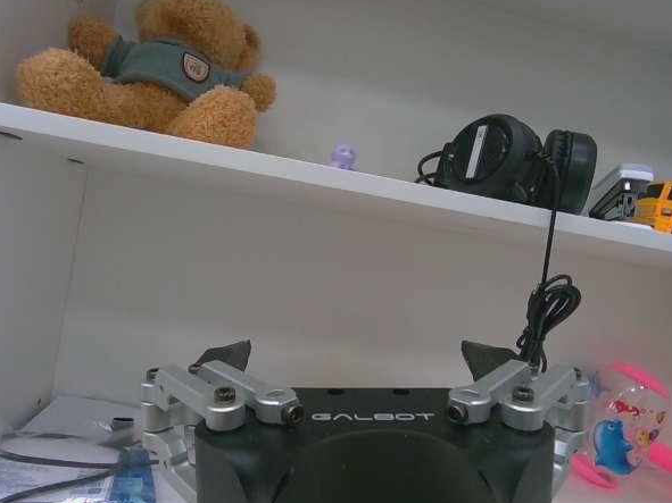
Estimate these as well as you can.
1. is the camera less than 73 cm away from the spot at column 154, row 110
yes
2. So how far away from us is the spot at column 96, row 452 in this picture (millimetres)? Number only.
435
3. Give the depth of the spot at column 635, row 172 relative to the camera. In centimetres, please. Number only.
49.3
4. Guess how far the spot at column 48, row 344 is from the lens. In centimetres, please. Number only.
54.9
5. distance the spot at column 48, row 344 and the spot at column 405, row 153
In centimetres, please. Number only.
53.1
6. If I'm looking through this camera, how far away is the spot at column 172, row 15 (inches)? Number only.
19.0
